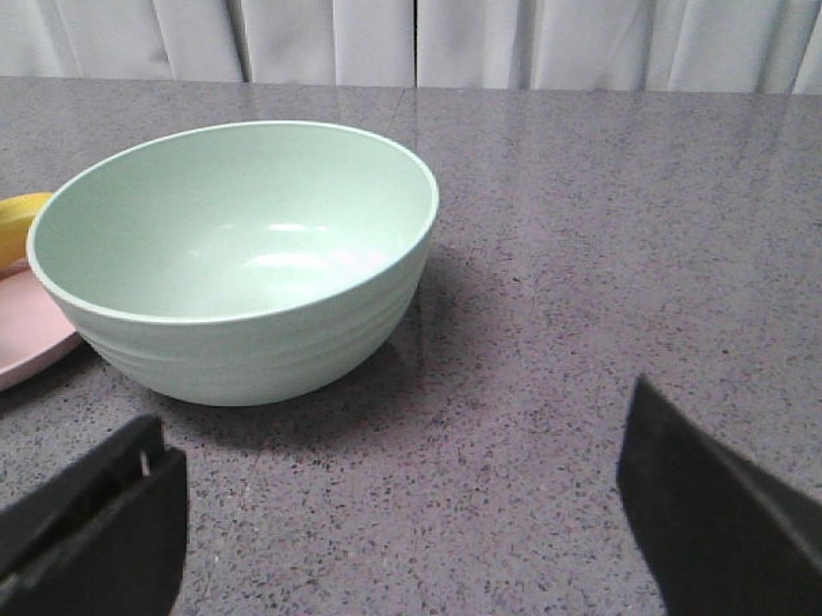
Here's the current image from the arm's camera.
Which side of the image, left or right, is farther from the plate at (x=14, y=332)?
right

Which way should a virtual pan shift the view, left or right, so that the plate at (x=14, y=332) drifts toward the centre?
left

